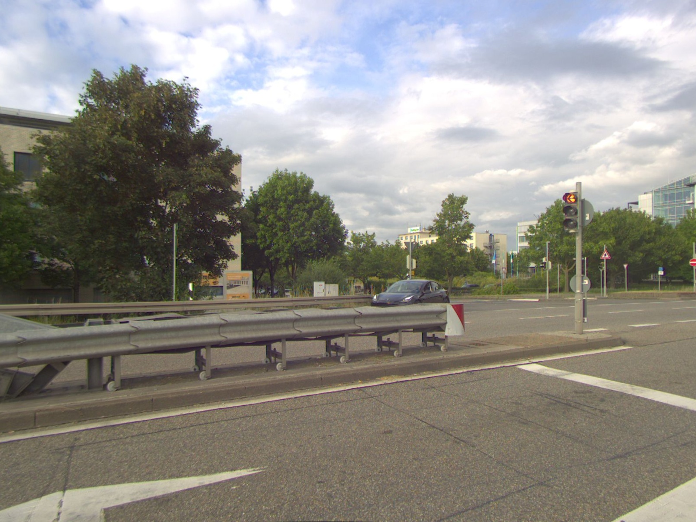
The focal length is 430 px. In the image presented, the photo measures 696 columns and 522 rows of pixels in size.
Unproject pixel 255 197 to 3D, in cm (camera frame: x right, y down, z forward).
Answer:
(-947, -621, 4305)

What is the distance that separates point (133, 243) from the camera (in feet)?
53.0

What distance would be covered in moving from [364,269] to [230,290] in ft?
120

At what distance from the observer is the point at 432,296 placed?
23.8 ft

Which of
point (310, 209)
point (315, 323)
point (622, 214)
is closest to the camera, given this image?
point (315, 323)

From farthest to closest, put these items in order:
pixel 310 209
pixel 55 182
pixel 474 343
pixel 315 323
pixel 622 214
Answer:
pixel 622 214 > pixel 310 209 > pixel 55 182 > pixel 474 343 > pixel 315 323

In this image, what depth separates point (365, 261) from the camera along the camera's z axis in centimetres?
6571

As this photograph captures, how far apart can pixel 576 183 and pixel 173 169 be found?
1337 centimetres

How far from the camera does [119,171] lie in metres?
14.9

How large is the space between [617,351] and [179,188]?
1353 cm

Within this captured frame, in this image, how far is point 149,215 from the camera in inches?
644

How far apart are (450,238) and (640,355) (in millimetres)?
51492

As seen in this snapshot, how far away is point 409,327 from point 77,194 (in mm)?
13372

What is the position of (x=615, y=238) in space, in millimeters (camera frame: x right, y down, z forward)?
(33243, -2664, 55057)

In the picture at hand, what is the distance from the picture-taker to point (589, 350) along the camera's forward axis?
798 centimetres

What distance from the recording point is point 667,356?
779 cm

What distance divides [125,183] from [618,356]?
1533cm

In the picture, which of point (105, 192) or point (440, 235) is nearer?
point (105, 192)

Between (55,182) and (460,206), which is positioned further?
(460,206)

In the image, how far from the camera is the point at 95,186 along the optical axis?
14741 millimetres

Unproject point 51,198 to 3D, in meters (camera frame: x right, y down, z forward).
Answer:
(-10.31, -2.10, 14.46)

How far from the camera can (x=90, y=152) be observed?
13.8 meters

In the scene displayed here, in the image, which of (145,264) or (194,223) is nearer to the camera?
(145,264)
